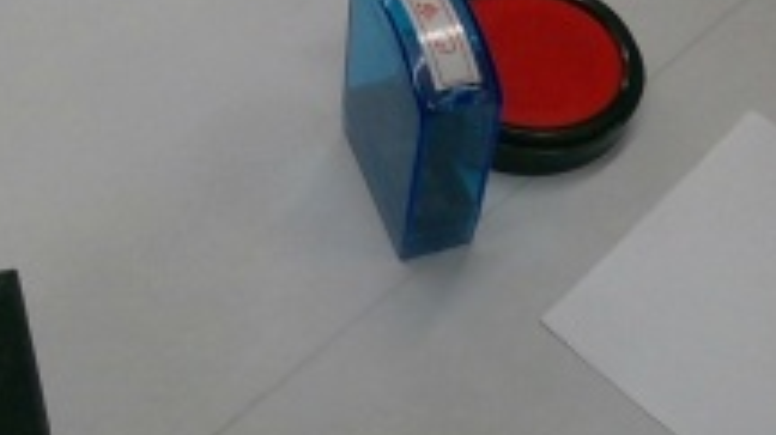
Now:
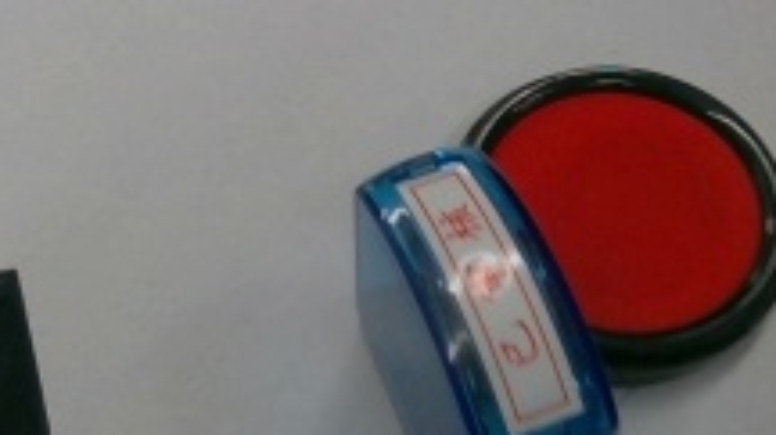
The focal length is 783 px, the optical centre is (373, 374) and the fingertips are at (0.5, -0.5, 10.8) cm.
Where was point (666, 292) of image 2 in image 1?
[552, 105]
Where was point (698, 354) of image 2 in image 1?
[570, 145]
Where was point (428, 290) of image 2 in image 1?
[405, 39]
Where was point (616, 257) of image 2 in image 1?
[520, 84]
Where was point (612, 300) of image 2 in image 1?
[516, 106]
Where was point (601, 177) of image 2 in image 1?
[514, 38]
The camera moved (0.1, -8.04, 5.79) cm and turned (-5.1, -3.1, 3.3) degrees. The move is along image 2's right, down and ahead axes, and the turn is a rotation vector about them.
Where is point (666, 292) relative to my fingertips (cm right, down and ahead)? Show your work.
Match in image 1: (552, 105)
Lens distortion: small
With the camera's turn undone = (552, 105) rotated by (5.1, 3.1, -3.3) degrees = (586, 8)
Shift in y = 8 - 292 = -284 px
Pixels from centre = 8 - 374 = -366 px
Depth = (focal length * move down - pixels from centre * move ahead) / shift = (783 * (-8.04) - (-366) * 5.79) / (-284) = (-6295.32 - (-2119.14)) / (-284) = -4176.18 / (-284) = 14.7 cm
Right of the camera = (x - centre x) * depth / focal length = (666 - 373) * 14.7 / 783 = 5.5 cm
Down from the camera = (y - centre y) * depth / focal length = (292 - 374) * 14.7 / 783 = -1.5 cm
From the fingertips = (right, down, depth) - fingertips = (5.5, -1.5, 14.7) - (0.5, -0.5, 10.8) = (5.0, -1.0, 3.9) cm
Would closing now pinch that exact spot? no
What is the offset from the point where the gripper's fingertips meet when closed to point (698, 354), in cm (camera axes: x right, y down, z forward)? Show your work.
Match in image 1: (570, 145)
Lens distortion: small
With the camera's turn undone = (570, 145) rotated by (5.1, 3.1, -3.3) degrees = (606, 50)
Shift in y = 50 - 354 = -304 px
Pixels from centre = 50 - 374 = -324 px
Depth = (focal length * move down - pixels from centre * move ahead) / shift = (783 * (-8.04) - (-324) * 5.79) / (-304) = (-6295.32 - (-1875.96)) / (-304) = -4419.36 / (-304) = 14.5 cm
Right of the camera = (x - centre x) * depth / focal length = (698 - 373) * 14.5 / 783 = 6.0 cm
Down from the camera = (y - centre y) * depth / focal length = (354 - 374) * 14.5 / 783 = -0.4 cm
From the fingertips = (right, down, depth) - fingertips = (6.0, -0.4, 14.5) - (0.5, -0.5, 10.8) = (5.5, 0.1, 3.7) cm
Would closing now pinch that exact spot? no
